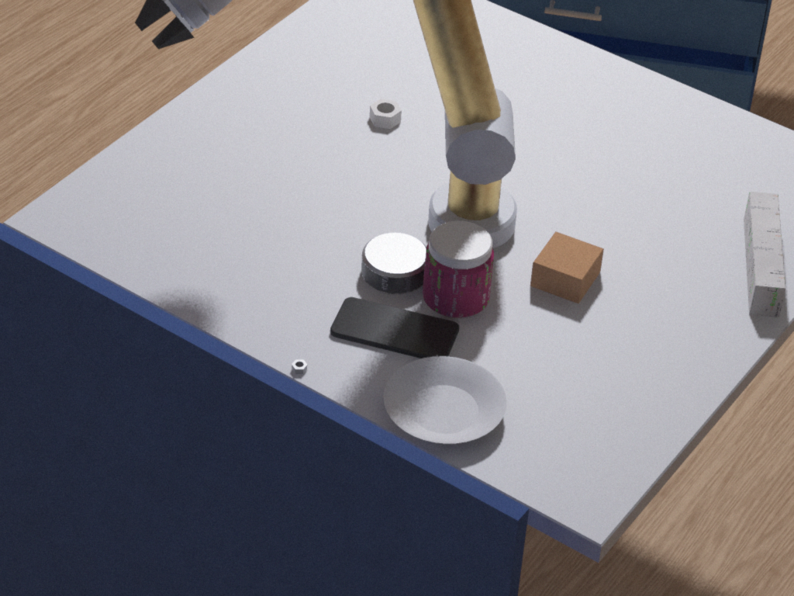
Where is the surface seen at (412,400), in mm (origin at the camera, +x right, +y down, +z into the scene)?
(19, 120, 2399)

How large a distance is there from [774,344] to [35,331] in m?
0.902

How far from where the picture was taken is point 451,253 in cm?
245.8

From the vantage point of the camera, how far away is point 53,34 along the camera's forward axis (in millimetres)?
4087

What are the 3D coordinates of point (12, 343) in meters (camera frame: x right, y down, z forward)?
(-0.436, 0.051, 2.308)

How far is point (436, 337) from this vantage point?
2.475 meters

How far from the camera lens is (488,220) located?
102.50 inches

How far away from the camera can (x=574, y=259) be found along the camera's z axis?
2545mm

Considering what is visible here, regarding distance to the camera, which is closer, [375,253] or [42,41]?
[375,253]

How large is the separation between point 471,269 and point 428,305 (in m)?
0.088

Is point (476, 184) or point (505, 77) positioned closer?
point (476, 184)

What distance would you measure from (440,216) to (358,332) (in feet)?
0.725

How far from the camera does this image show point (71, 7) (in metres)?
4.160

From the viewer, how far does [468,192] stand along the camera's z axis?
2.573m

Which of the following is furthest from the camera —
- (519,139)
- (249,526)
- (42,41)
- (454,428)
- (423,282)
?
(42,41)

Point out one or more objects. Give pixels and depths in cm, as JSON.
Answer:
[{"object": "box", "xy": [567, 267], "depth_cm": 253.3}, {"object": "can", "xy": [394, 263], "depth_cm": 253.2}]

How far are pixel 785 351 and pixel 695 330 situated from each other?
3.335 feet

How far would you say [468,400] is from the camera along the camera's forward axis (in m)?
2.403
